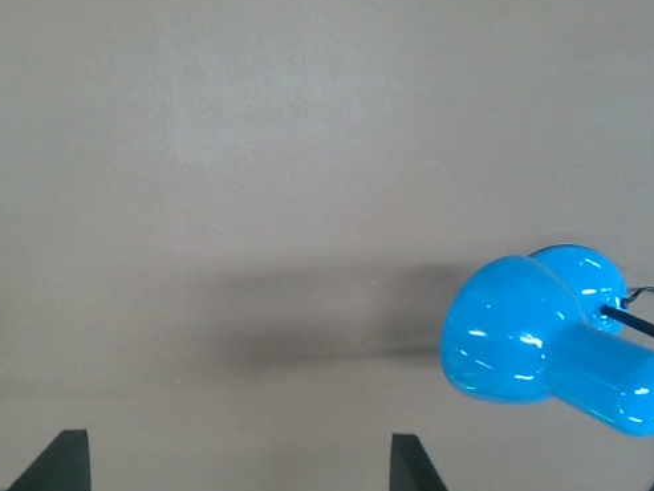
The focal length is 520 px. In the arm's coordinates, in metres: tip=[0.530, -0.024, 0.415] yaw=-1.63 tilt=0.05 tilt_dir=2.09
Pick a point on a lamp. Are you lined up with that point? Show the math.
Lamp: pixel (553, 356)
Where the gripper would land: (281, 257)
Offset right in the image ≈ 0.185 m
Offset up in the image ≈ -0.031 m
Image right, in the arm's axes = (cos(yaw), sin(yaw)) = (cos(-1.63), sin(-1.63)) = (-0.059, -0.998)
Image up, in the arm's axes = (-sin(yaw), cos(yaw)) = (0.998, -0.059)
Move = offset right * image right + offset up * image up = 0.185 * (-0.059, -0.998) + (-0.031) * (0.998, -0.059) = (-0.042, -0.183) m
Goal = tip + move = (0.530, -0.024) + (-0.042, -0.183) = (0.488, -0.207) m
Length of the move = sqrt((-0.042)^2 + (-0.183)^2) = 0.188 m
Lined up (within 0.02 m)? 0.188 >= 0.02, so no
